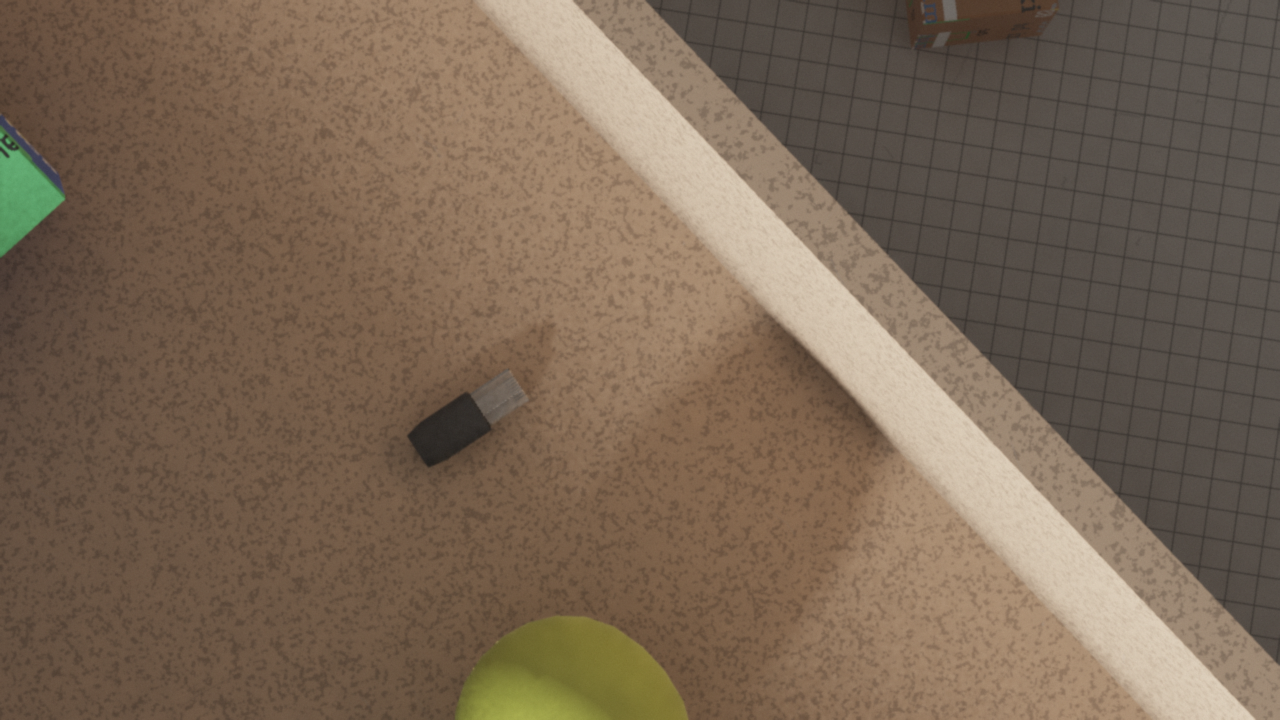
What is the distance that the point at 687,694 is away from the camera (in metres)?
0.810

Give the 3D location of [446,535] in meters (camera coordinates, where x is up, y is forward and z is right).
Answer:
(-0.056, 0.816, -0.062)

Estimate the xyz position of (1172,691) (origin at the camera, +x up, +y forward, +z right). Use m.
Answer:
(-0.094, 0.725, 0.151)

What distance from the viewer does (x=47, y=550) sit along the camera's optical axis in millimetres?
816

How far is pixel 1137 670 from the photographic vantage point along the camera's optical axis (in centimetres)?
75.2

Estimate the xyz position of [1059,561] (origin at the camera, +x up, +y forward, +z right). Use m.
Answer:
(-0.056, 0.713, 0.117)

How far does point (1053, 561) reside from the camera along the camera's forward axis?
2.370 feet

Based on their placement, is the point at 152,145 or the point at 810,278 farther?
the point at 152,145

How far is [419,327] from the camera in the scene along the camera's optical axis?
82.3 cm

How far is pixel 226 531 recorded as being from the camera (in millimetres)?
816

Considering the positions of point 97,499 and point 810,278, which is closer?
point 810,278

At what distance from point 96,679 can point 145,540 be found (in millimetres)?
47

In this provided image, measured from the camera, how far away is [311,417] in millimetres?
820

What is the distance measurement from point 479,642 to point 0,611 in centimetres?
15.3

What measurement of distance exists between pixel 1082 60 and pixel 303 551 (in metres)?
0.299

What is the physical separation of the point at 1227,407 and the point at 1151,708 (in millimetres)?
102

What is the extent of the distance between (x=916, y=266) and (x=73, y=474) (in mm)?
280

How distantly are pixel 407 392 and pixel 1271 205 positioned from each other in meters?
0.286

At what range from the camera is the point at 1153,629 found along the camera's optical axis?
26.27 inches

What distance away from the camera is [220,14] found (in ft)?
2.733
